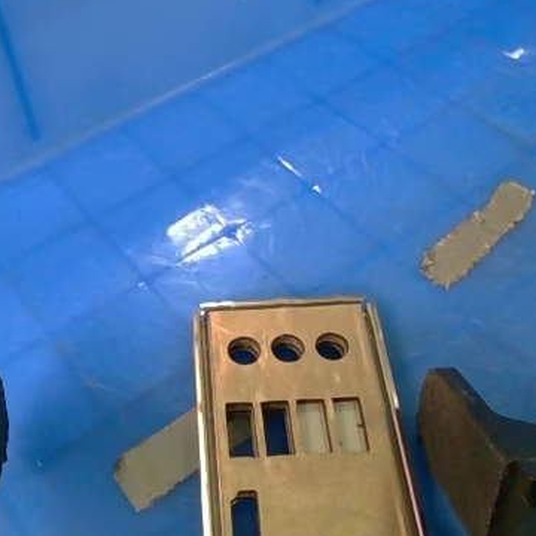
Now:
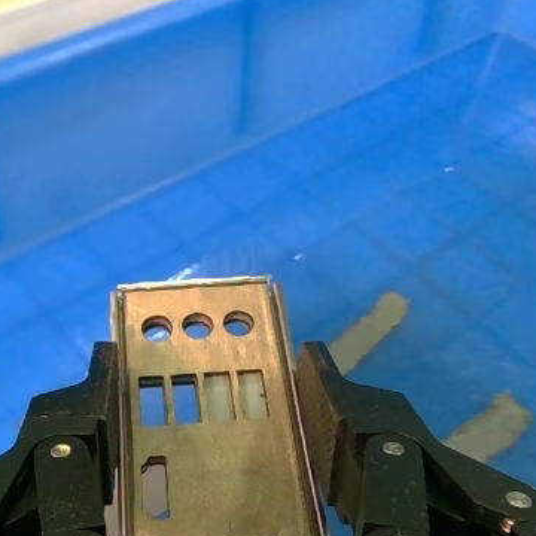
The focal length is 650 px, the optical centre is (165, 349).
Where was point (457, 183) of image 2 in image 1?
out of view
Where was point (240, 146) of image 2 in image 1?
[315, 22]
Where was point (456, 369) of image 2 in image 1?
out of view
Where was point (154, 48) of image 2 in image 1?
out of view
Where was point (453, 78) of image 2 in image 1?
out of view
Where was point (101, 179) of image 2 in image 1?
[152, 61]
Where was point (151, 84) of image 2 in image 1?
out of view
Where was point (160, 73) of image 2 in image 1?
out of view
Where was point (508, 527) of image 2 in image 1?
on the gripper
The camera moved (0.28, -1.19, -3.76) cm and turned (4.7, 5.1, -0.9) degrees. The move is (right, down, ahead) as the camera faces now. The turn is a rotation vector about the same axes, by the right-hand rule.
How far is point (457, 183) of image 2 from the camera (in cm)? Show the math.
In image 1: out of view, so can't triangulate
Depth: about 30.0 cm
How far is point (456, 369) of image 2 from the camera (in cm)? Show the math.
In image 1: out of view, so can't triangulate
Depth: about 23.4 cm
